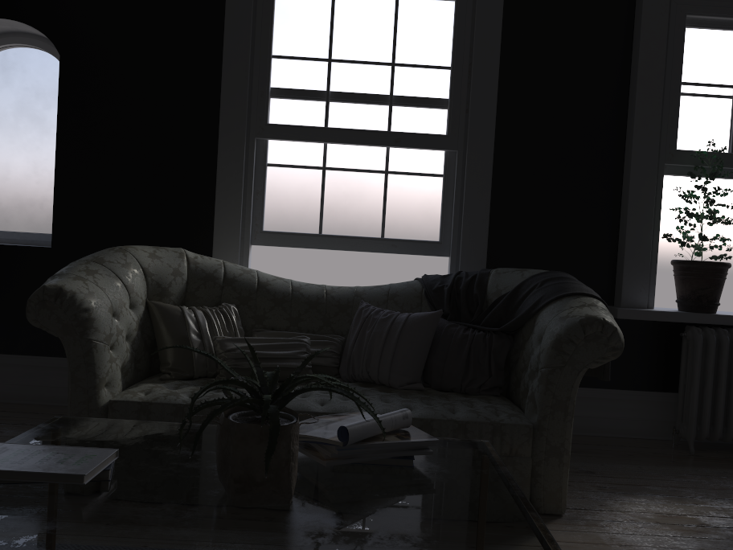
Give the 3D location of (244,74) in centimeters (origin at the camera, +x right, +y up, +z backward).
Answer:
(-81, 133, -476)

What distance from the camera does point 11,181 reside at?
526 centimetres

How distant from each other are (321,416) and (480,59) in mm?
3310

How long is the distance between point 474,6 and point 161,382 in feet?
10.4

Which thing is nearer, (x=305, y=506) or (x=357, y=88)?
(x=305, y=506)

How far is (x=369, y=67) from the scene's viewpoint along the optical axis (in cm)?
481

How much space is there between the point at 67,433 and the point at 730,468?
3.85 metres

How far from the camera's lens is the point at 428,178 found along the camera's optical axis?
4890 millimetres

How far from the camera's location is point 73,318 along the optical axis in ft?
10.8

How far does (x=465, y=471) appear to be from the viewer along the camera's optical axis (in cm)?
201

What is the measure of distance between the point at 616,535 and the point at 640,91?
3.00 metres

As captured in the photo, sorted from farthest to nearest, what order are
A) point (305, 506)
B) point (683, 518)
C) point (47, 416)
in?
1. point (47, 416)
2. point (683, 518)
3. point (305, 506)

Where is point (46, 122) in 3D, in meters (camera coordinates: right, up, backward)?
(-2.34, 1.11, -5.24)

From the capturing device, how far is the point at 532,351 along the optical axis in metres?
3.59

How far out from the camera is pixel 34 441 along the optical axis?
6.75 ft

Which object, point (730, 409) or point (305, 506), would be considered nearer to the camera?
point (305, 506)

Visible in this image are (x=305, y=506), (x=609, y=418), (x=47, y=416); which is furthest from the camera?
(x=609, y=418)

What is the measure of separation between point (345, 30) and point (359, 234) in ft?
4.49

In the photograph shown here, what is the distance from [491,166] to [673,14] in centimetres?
159

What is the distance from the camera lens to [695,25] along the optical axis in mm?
4807

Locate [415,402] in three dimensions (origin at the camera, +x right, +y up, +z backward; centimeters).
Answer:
(24, -63, -349)

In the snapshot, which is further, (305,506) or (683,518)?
(683,518)

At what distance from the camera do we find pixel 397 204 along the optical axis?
489 cm
